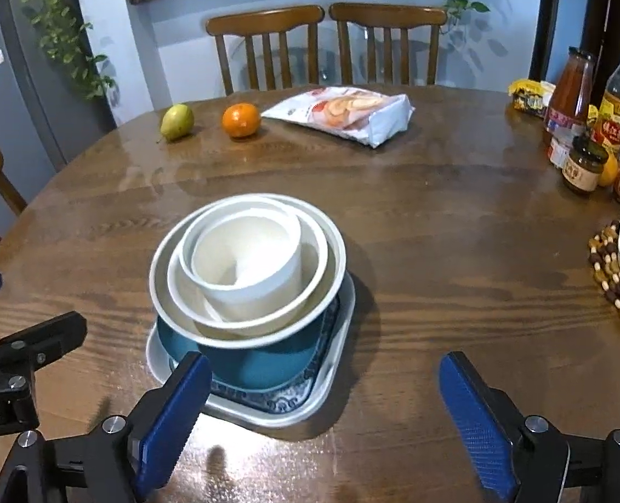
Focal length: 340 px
In the real scene, the spot at <373, 238> and the spot at <126, 365> are separated by 259 millimetres, point to point.
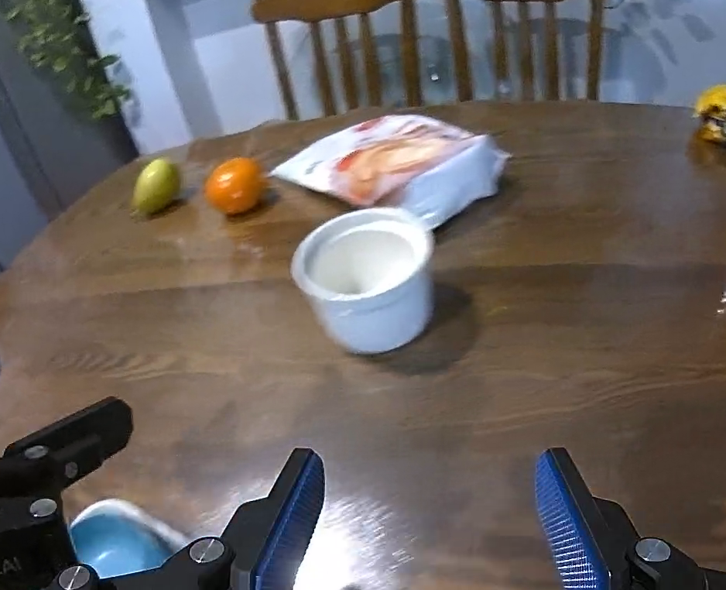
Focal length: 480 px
In the real scene, the spot at <626, 192> and the spot at <87, 403> are separated by 501 millimetres, point to point.
